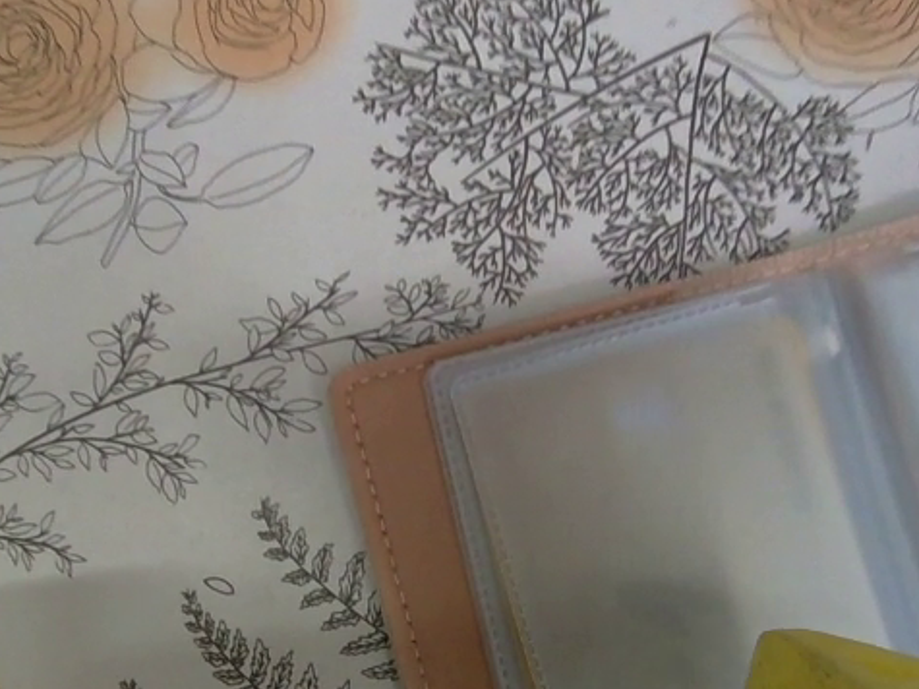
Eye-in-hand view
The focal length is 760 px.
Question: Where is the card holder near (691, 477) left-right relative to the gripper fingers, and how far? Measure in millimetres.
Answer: Right: 54 mm

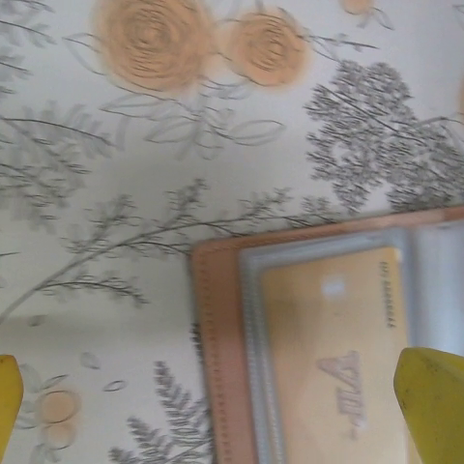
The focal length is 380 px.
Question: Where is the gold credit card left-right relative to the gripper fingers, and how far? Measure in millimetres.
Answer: Right: 50 mm

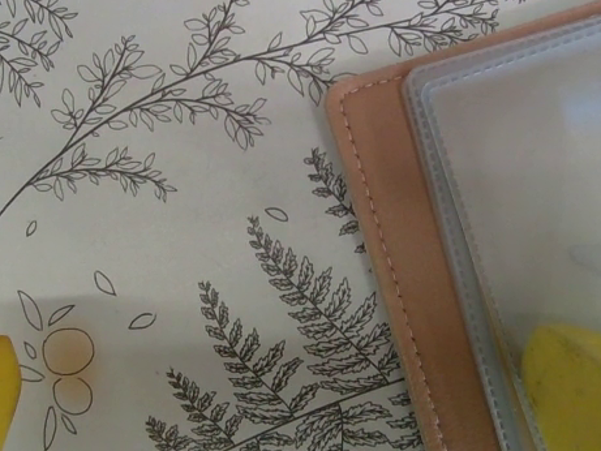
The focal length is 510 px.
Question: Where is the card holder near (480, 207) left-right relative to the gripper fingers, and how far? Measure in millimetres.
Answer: Right: 44 mm

